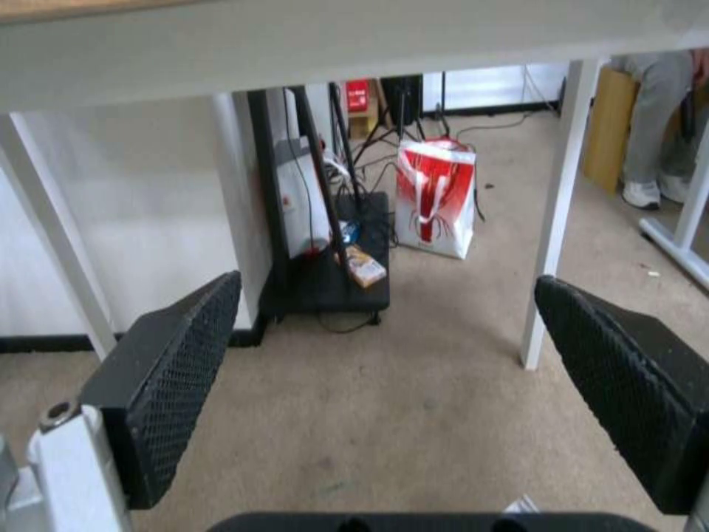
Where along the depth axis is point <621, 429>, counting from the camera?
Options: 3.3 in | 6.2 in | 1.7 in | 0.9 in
3.3 in
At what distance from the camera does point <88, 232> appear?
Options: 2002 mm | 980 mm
980 mm
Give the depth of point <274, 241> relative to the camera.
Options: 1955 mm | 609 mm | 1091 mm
1091 mm
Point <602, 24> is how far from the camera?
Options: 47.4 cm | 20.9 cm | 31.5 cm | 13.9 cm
20.9 cm
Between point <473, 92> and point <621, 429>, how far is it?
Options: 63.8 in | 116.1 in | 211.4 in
116.1 in
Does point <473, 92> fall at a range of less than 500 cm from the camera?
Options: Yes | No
Yes
